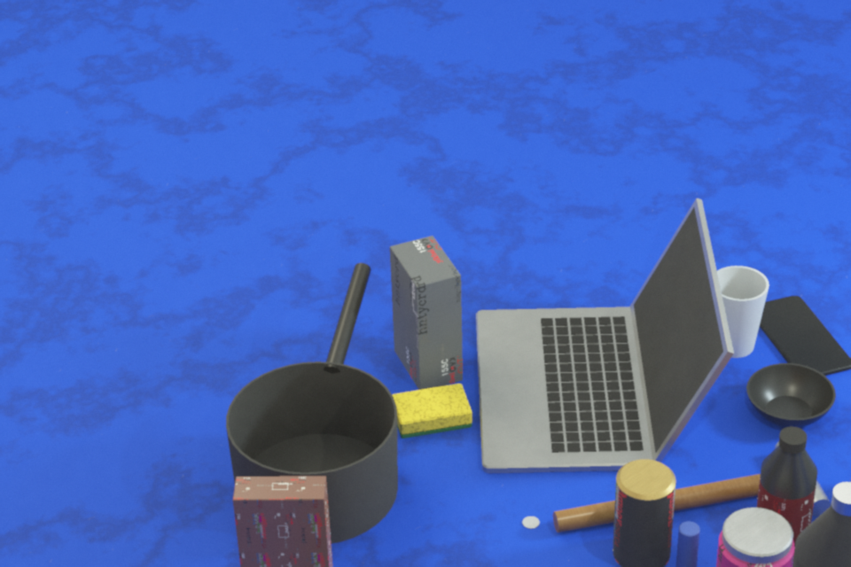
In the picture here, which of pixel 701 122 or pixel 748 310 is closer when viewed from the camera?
pixel 748 310

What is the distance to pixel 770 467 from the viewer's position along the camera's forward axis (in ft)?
7.016

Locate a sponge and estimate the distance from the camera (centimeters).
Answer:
(433, 410), 238.4 centimeters

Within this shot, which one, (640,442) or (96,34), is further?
(96,34)

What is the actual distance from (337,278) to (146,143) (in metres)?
0.464

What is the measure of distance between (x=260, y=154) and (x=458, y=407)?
68.6cm

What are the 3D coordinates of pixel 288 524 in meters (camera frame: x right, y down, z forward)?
(-0.148, 0.260, 2.080)

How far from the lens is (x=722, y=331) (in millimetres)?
2247

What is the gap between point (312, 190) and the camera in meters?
2.822

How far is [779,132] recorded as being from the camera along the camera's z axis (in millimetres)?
2916

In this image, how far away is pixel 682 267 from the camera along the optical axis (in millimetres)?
2429

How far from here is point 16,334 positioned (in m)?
2.568

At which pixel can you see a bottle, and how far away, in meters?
(789,480), 2.127 meters

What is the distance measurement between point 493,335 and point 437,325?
5.71 inches

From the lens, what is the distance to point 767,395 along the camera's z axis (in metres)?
2.418

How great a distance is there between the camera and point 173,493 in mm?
2315

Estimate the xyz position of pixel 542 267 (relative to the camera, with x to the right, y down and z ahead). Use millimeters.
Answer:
(161, -23, 2659)

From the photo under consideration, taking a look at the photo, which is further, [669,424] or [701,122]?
[701,122]

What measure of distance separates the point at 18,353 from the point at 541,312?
692mm
